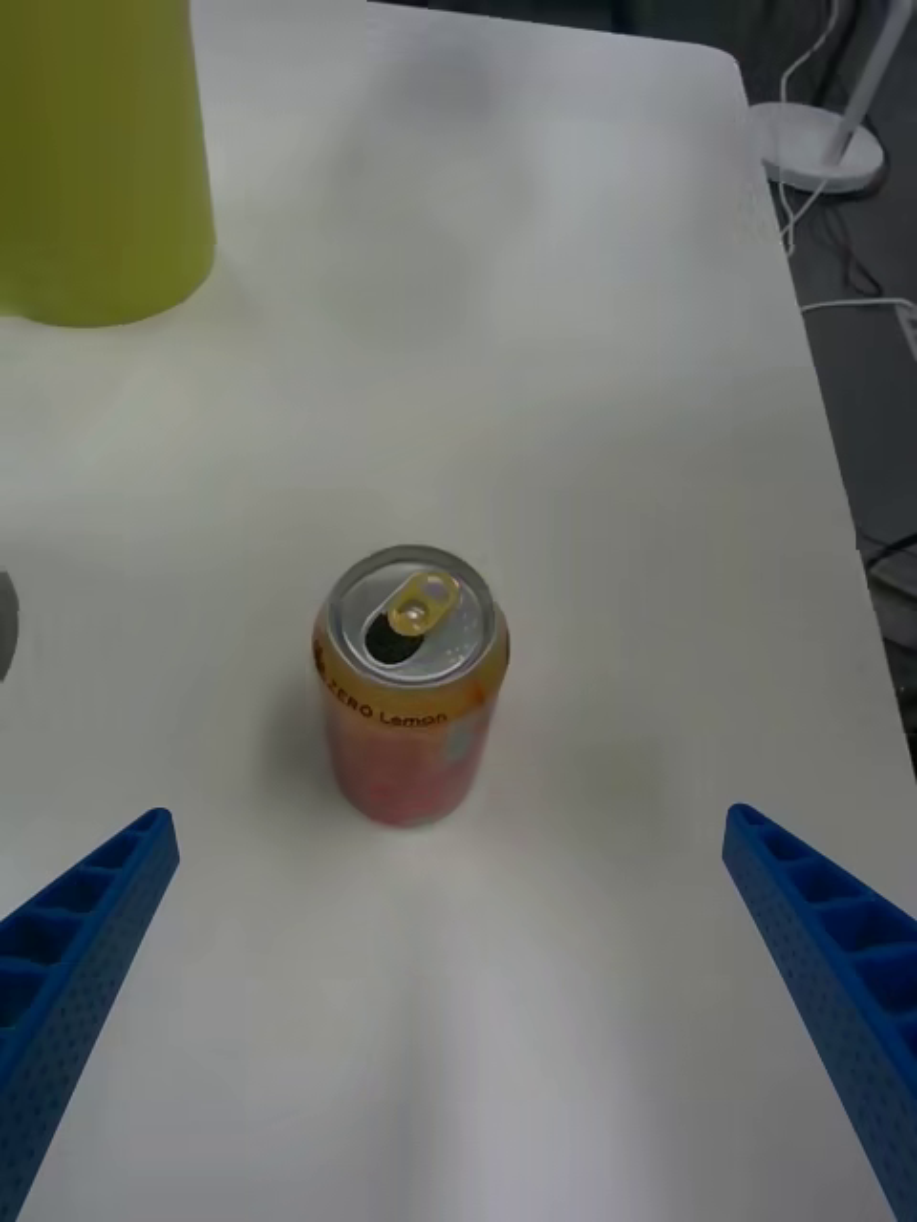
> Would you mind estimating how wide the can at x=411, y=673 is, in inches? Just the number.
2.2
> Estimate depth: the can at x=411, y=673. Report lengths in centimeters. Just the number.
23.3
